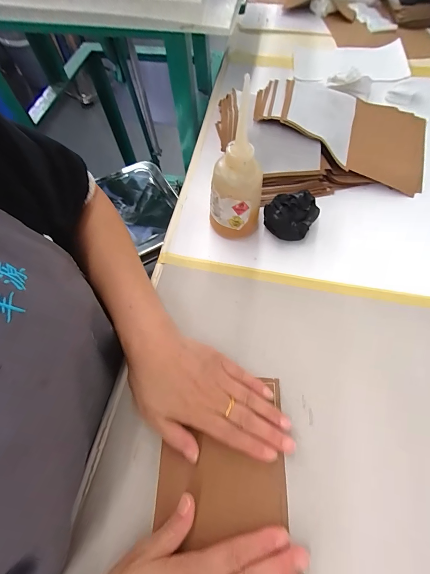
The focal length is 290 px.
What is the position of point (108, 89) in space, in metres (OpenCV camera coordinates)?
(-0.373, -0.696, 1.052)

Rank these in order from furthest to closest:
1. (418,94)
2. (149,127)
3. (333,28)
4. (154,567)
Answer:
(149,127) → (333,28) → (418,94) → (154,567)

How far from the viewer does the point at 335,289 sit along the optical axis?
0.355m

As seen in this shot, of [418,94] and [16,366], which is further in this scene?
[418,94]

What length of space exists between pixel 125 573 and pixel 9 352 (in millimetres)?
184

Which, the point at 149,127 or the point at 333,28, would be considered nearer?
the point at 333,28

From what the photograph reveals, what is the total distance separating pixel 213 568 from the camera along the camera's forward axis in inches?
8.70

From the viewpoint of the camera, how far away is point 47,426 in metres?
0.187

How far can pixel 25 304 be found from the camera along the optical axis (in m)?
0.182

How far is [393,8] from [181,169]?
1.068 meters

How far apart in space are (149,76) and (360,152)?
0.797 meters

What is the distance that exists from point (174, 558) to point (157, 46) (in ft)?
3.319

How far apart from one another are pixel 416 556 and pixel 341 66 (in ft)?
2.729

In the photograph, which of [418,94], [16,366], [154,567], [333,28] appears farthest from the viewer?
[333,28]

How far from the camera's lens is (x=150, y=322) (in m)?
0.283

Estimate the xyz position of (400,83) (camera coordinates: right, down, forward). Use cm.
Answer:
(33.9, -37.0, 52.2)

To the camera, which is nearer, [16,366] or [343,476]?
[16,366]

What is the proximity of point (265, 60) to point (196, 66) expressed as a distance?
184 millimetres

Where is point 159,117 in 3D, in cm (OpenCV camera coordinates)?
(-22.1, -68.9, 120.6)

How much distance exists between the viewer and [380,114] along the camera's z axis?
540 millimetres

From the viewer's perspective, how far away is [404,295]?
13.54 inches

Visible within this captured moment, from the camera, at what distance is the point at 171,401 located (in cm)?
27.0

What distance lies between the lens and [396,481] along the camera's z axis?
291 millimetres
